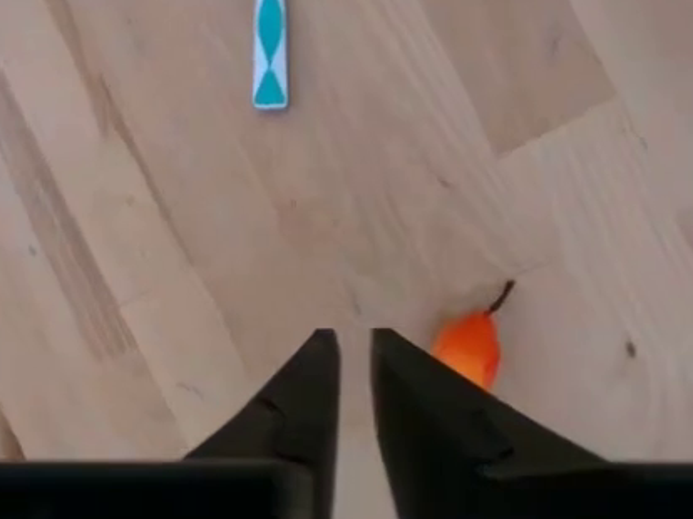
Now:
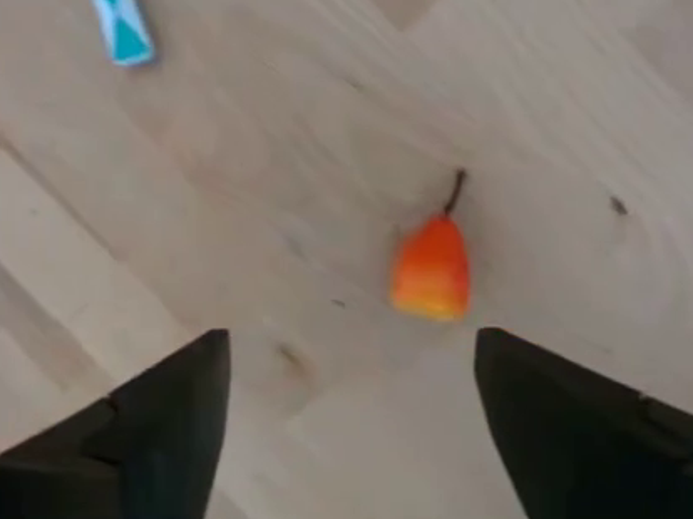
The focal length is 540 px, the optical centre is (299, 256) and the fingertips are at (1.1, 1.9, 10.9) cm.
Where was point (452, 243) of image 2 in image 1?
[488, 337]
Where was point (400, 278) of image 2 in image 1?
[439, 353]
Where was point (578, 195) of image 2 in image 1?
[601, 331]
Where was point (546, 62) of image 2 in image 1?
[606, 217]
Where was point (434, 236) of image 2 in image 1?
[474, 327]
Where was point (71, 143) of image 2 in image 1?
[186, 154]
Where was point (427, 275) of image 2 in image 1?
[466, 357]
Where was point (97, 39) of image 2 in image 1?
[246, 80]
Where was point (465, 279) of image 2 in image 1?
[493, 371]
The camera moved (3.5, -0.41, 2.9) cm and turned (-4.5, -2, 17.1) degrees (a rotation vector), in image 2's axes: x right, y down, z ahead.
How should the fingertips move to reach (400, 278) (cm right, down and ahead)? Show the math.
Match in image 1: (439, 353)
Lens distortion: small
Without the rotation = (439, 353) rotated by (4.5, 2, -17.1) degrees = (474, 263)
Shift in x = 474 − 400 = 74 px
Pixels from centre = 474 − 299 = 175 px
Depth = (focal length × move right − pixels from centre × move ahead) ÷ shift = (540 × 3.5 − 175 × 2.9) ÷ 74 = (1890 − 507.5) ÷ 74 = 1382.5 ÷ 74 = 18.7 cm
Right of the camera = (x − centre x) × depth ÷ focal length = (400 − 299) × 18.7 ÷ 540 = 3.5 cm
Down from the camera = (y − centre y) × depth ÷ focal length = (278 − 256) × 18.7 ÷ 540 = 0.8 cm
From the fingertips = (right, down, depth) − fingertips = (3.5, 0.8, 18.7) − (1.1, 1.9, 10.9) = (2.4, -1.1, 7.8) cm
Would the fingertips close on that exact spot? no
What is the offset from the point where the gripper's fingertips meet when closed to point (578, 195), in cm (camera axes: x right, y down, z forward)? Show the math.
Match in image 1: (601, 331)
Lens distortion: small
Without the rotation = (601, 331) rotated by (4.5, 2, -17.1) degrees = (628, 193)
Shift in x = 628 − 578 = 50 px
Pixels from centre = 628 − 299 = 329 px
Depth = (focal length × move right − pixels from centre × move ahead) ÷ shift = (540 × 3.5 − 329 × 2.9) ÷ 50 = (1890 − 954.1) ÷ 50 = 935.9 ÷ 50 = 18.7 cm
Right of the camera = (x − centre x) × depth ÷ focal length = (578 − 299) × 18.7 ÷ 540 = 9.7 cm
Down from the camera = (y − centre y) × depth ÷ focal length = (195 − 256) × 18.7 ÷ 540 = -2.1 cm
From the fingertips = (right, down, depth) − fingertips = (9.7, -2.1, 18.7) − (1.1, 1.9, 10.9) = (8.6, -4.0, 7.8) cm
Would the fingertips close on that exact spot? no
